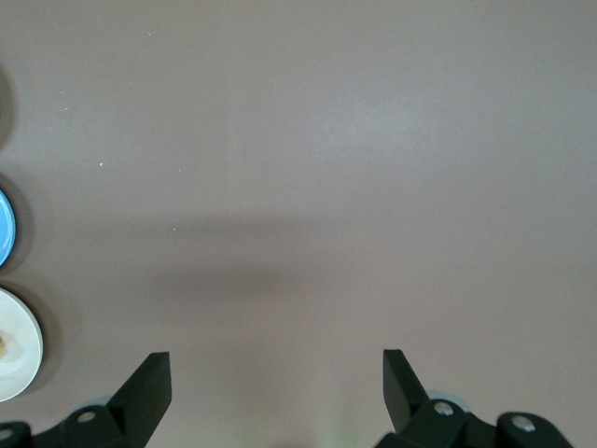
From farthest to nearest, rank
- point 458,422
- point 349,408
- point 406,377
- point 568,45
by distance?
1. point 349,408
2. point 568,45
3. point 406,377
4. point 458,422

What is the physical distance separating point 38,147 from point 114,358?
386 millimetres

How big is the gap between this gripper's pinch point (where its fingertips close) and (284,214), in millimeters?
434

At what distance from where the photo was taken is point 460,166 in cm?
56.7

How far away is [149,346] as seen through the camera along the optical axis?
63.8cm

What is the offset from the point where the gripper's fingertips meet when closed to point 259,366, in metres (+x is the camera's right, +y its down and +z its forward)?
(-0.062, 0.189, 0.472)

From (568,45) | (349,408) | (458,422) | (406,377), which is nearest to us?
(458,422)

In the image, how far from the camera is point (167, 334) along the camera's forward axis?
2.078ft

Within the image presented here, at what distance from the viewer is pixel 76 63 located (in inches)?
22.26

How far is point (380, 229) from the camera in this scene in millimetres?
588

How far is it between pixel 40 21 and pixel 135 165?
0.26m

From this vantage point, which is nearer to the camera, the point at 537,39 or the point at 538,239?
the point at 537,39

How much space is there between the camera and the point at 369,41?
0.54 meters

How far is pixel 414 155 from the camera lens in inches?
22.33

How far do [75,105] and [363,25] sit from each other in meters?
0.47

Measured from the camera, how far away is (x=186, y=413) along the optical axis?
2.156ft

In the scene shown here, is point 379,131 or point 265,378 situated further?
point 265,378

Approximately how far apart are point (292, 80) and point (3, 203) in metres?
0.51

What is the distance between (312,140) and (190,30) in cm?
25.2

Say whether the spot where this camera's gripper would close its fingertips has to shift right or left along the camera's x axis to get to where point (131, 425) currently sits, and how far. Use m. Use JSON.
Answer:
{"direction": "left", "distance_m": 0.044}

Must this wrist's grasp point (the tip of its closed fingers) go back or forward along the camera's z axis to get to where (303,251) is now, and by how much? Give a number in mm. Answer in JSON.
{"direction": "forward", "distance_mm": 435}

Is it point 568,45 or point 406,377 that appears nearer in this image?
point 406,377

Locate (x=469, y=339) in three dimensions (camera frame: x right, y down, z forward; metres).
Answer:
(0.288, 0.194, 0.612)

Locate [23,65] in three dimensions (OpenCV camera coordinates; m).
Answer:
(-0.441, -0.254, 0.569)

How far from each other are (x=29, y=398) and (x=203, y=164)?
1.804 ft

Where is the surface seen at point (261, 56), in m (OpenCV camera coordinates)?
(-0.060, -0.260, 0.553)

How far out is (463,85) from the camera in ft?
1.80
